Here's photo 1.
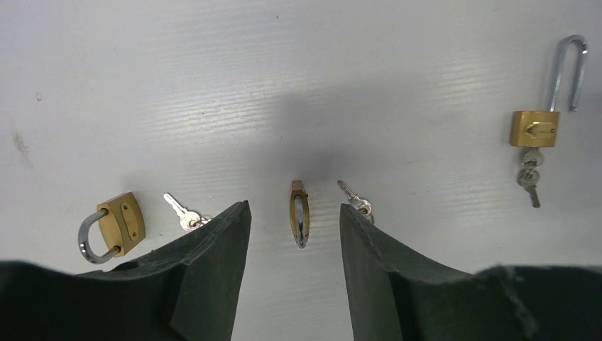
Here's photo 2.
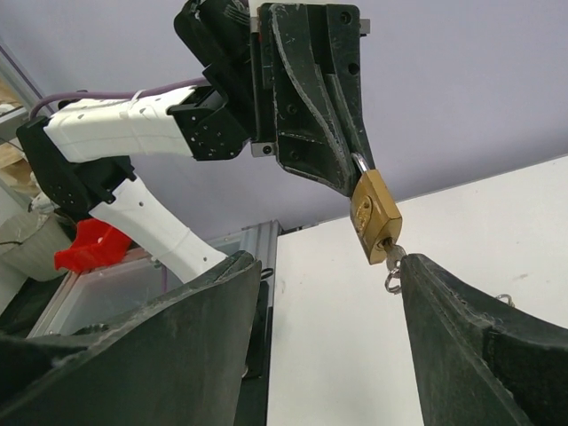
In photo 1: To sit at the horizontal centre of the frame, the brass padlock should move right.
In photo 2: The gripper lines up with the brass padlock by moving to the right.
